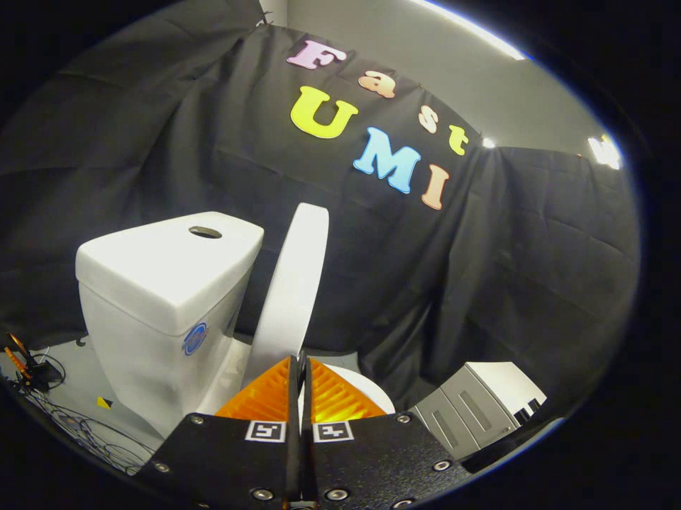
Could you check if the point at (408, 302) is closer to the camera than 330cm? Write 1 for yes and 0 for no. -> 1
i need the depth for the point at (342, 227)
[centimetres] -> The point at (342, 227) sits about 109.4cm away.
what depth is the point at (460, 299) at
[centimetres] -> The camera is 120.4cm from the point at (460, 299).
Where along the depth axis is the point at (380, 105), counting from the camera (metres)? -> The depth is 1.069m.
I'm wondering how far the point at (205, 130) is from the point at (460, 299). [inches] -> It's about 62.9in.
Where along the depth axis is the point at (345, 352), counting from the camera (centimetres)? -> The point at (345, 352) sits about 124.3cm away.
